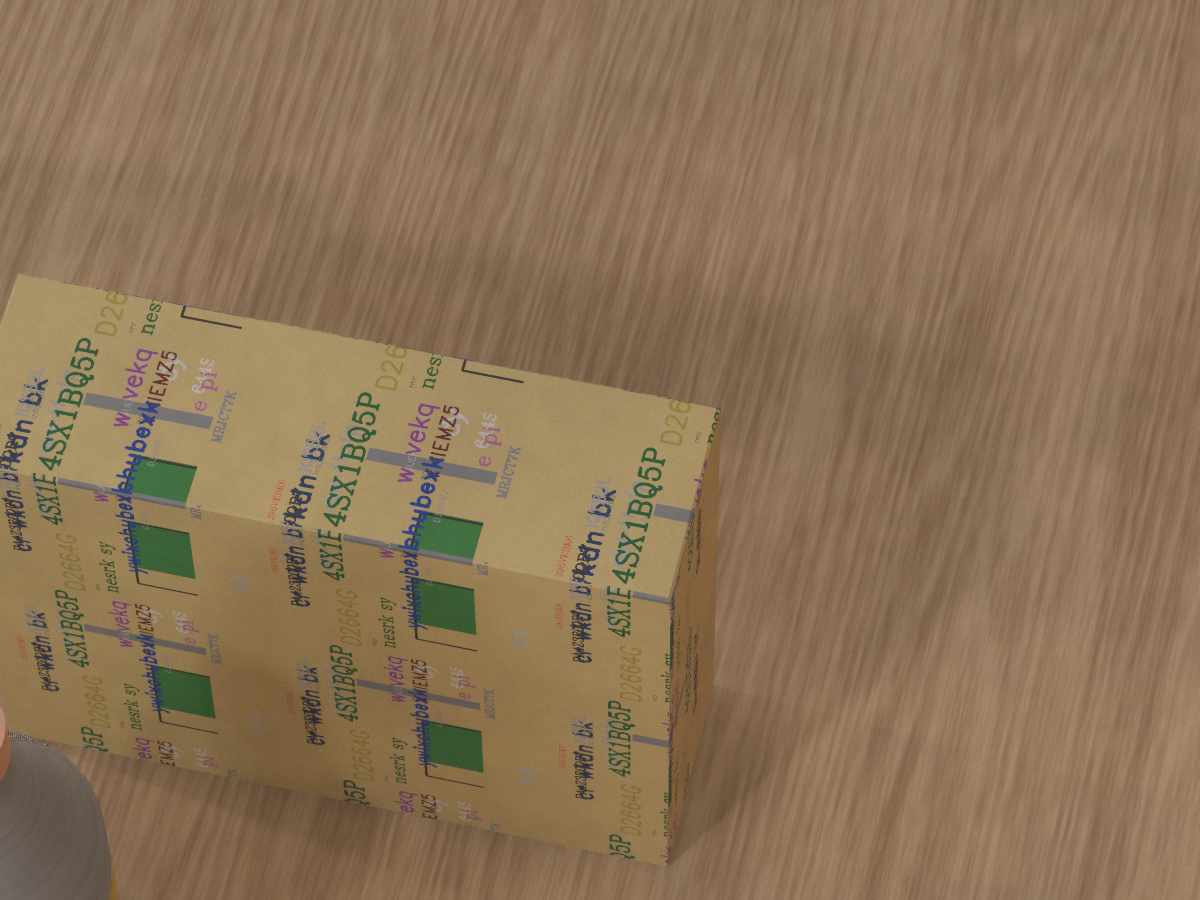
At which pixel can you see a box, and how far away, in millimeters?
(355, 567), 1403 millimeters

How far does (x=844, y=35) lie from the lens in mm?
1671

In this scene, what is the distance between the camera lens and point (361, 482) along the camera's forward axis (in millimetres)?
1399

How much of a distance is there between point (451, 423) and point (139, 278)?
9.55 inches

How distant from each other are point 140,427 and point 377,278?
8.88 inches

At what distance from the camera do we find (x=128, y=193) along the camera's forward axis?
164.0 centimetres

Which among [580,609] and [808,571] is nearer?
[580,609]

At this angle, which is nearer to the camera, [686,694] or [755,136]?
[686,694]

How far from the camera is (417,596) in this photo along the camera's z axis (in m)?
1.409

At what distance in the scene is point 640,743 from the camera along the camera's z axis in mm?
1451

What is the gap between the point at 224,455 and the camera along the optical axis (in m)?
1.404

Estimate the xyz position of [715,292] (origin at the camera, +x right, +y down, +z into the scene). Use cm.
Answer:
(3.6, -5.0, 161.9)

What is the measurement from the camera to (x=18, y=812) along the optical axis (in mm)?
1325

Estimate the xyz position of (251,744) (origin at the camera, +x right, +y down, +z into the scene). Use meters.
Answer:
(-0.102, 0.086, 1.506)

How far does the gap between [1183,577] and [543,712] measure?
8.95 inches

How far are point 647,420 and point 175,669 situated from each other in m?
0.167

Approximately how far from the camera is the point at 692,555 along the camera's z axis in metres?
1.413

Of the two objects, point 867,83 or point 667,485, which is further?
point 867,83
